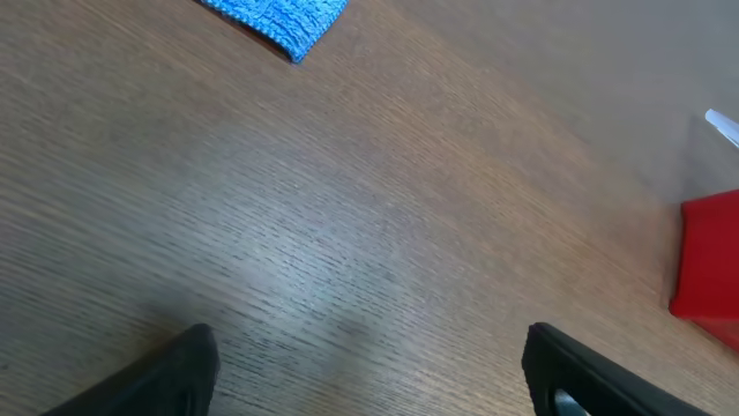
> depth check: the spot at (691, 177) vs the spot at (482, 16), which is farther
the spot at (691, 177)
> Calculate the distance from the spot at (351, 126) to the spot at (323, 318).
~8.5cm
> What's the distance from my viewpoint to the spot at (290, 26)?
~16.6cm
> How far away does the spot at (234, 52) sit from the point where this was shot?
~15.8cm
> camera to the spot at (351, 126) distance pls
~17.1cm
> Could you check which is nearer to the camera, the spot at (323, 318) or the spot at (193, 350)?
the spot at (193, 350)
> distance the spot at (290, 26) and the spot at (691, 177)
~29.0cm
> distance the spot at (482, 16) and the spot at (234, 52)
~14.7cm
